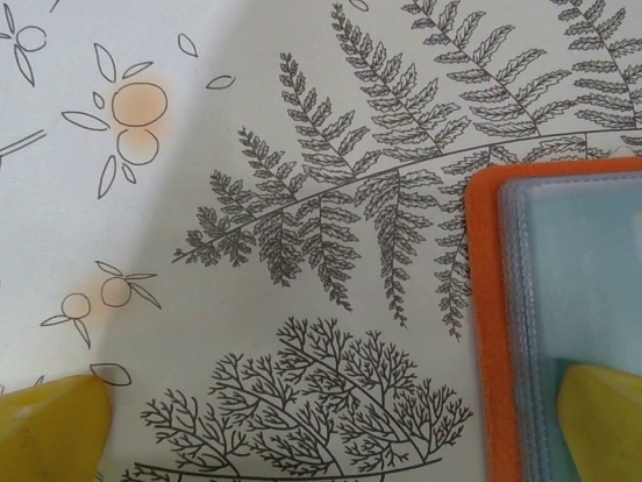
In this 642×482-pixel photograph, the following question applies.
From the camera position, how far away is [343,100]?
0.107 m

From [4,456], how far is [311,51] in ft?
0.321

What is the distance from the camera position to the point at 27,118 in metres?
0.104

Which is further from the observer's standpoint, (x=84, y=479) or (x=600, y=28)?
(x=600, y=28)

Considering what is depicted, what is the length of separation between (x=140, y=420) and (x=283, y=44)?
0.301 feet

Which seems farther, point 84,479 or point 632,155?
point 632,155

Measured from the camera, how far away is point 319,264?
0.103 metres

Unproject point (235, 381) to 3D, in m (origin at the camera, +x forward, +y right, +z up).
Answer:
(0.100, -0.019, -0.031)

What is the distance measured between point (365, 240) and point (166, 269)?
45 mm

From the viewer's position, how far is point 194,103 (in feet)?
0.346

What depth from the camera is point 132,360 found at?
100 millimetres

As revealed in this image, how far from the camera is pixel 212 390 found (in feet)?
0.328

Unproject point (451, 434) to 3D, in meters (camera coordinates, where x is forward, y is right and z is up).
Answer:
(0.101, 0.029, -0.043)

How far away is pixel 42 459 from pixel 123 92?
0.252ft

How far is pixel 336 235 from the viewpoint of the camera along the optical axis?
0.341 ft

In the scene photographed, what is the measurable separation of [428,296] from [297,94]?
56mm

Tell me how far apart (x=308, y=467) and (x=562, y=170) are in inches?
3.45

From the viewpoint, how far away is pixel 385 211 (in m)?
0.105

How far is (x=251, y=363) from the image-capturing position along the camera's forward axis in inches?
3.97

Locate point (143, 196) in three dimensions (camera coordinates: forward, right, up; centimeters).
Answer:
(10.3, -4.0, 1.0)
